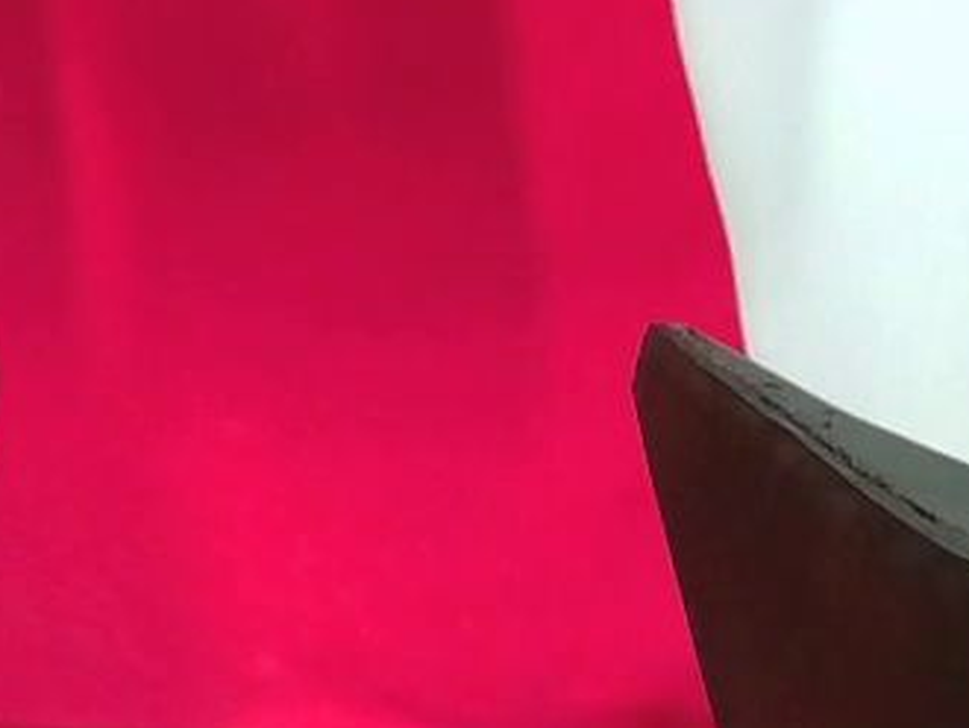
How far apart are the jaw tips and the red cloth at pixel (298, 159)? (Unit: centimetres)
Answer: Approximately 4.6 cm
